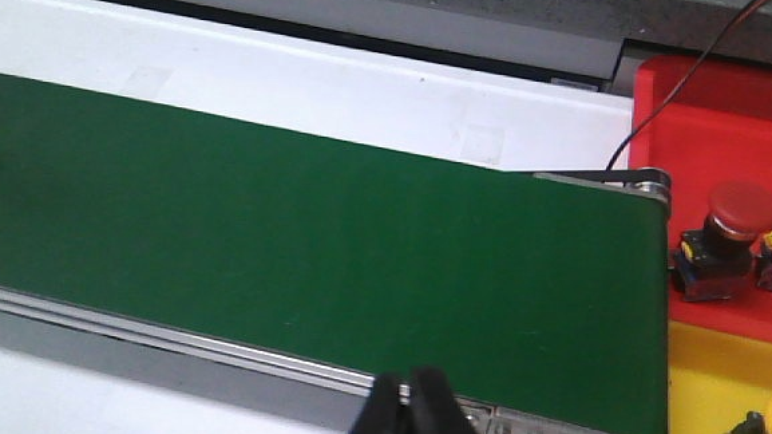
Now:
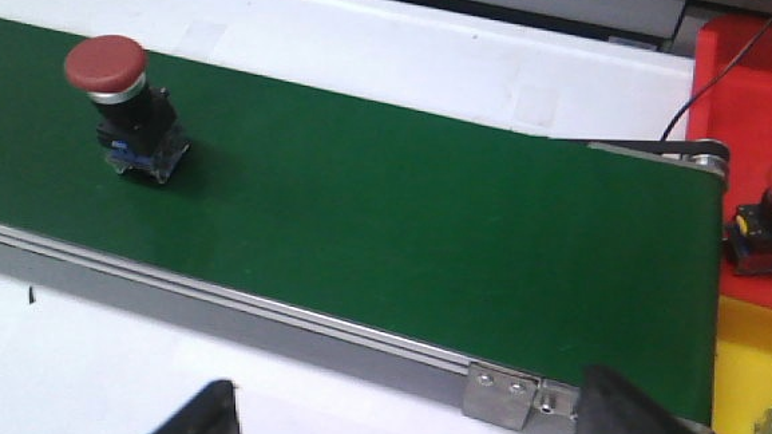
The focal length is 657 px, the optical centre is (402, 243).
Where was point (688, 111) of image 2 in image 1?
[629, 145]
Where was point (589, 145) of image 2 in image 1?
[534, 175]
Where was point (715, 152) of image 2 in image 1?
[657, 179]
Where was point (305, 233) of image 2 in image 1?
[247, 267]
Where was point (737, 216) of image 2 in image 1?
[682, 242]
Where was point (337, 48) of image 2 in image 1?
[285, 91]
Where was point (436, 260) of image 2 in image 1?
[384, 290]
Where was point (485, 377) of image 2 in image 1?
hidden
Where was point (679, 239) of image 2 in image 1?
[626, 262]
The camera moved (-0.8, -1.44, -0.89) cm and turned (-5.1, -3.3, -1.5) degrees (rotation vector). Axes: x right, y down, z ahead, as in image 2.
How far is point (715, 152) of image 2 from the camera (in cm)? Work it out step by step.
Same point in image 1: (657, 179)
Lens distortion: small
Without the rotation = (657, 179) rotated by (5.1, 3.3, 1.5) degrees = (708, 124)
Disparity in y = 124 - 152 = -28 px
Pixels from centre = 124 - 243 = -119 px
Depth = (focal length * move down - pixels from centre * move ahead) / disparity = (657 * (-1.44) - (-119) * (-0.89)) / (-28) = (-946.08 - 105.91) / (-28) = -1051.99 / (-28) = 37.6 cm
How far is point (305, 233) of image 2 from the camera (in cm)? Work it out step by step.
Same point in image 1: (247, 267)
Lens distortion: small
Without the rotation = (247, 267) rotated by (5.1, 3.3, 1.5) degrees = (287, 205)
Disparity in y = 205 - 233 = -28 px
Pixels from centre = 205 - 243 = -38 px
Depth = (focal length * move down - pixels from centre * move ahead) / disparity = (657 * (-1.44) - (-38) * (-0.89)) / (-28) = (-946.08 - 33.82) / (-28) = -979.9 / (-28) = 35.0 cm
